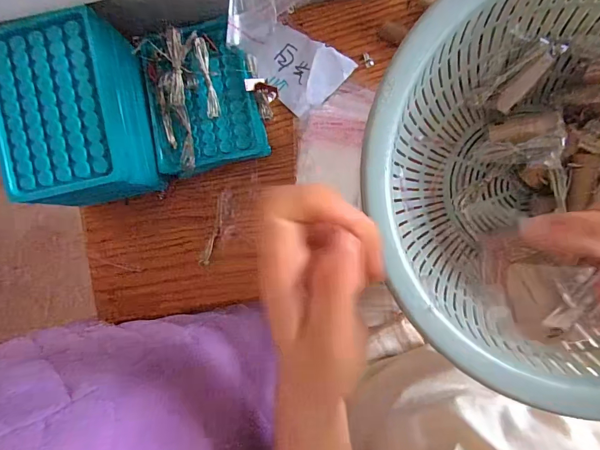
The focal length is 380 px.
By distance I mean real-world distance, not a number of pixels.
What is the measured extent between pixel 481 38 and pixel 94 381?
337 mm

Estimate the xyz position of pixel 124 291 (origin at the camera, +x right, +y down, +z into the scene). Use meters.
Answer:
(-0.173, 0.066, 0.376)

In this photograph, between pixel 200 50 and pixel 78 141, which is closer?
pixel 78 141

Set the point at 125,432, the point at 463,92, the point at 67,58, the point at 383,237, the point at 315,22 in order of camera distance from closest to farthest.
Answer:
the point at 125,432, the point at 383,237, the point at 67,58, the point at 463,92, the point at 315,22

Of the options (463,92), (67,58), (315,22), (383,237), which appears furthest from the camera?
(315,22)

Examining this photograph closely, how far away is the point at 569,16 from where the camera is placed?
0.273 m

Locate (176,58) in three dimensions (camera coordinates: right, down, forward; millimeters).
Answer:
(-105, -141, 324)

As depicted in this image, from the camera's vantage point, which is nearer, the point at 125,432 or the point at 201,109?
the point at 125,432

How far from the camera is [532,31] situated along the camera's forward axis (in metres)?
0.284

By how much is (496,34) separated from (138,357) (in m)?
0.338

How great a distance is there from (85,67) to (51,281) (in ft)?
2.792

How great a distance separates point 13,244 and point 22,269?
65 mm

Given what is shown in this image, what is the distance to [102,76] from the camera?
284mm

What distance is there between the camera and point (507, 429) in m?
0.294

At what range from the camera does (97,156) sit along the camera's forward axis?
0.286 meters

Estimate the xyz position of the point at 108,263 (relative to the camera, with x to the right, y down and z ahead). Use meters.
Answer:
(-0.187, 0.038, 0.374)

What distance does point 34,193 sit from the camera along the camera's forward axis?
293 mm

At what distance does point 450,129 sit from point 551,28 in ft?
0.317

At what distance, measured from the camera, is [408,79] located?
23.3cm

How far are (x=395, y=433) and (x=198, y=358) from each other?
0.172 m

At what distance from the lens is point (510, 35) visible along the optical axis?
283mm

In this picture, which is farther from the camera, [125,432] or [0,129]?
[0,129]

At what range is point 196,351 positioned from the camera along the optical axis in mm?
273
